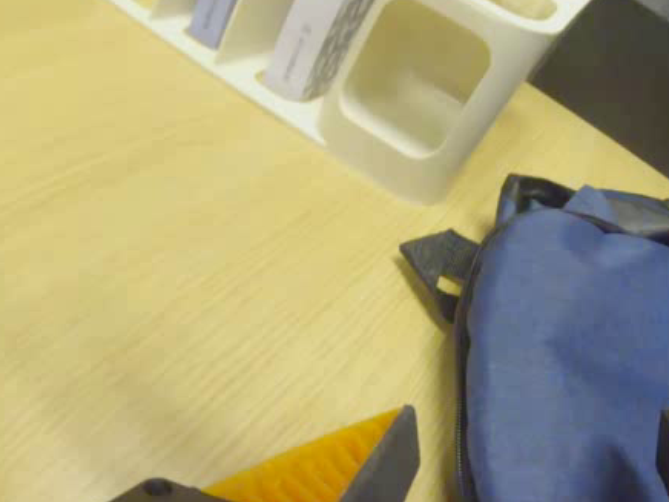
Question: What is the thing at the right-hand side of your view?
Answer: It's a blue fabric bag with black zips and trim.

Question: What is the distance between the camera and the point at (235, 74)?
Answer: ~36 cm

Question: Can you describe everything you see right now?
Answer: I'm looking at a pale wood-grain surface with a blue bag on the right and a cream organiser along the top. The organiser has compartments, and a few of them hold small boxes or cards. Part of an orange textured gripper finger shows at the bottom.

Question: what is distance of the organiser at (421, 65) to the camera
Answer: ~27 cm

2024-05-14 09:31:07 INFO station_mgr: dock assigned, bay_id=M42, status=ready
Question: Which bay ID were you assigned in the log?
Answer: Bay M42

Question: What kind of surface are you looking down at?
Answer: A light wood-grain tabletop

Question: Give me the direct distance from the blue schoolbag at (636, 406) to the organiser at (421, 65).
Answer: ~24 cm

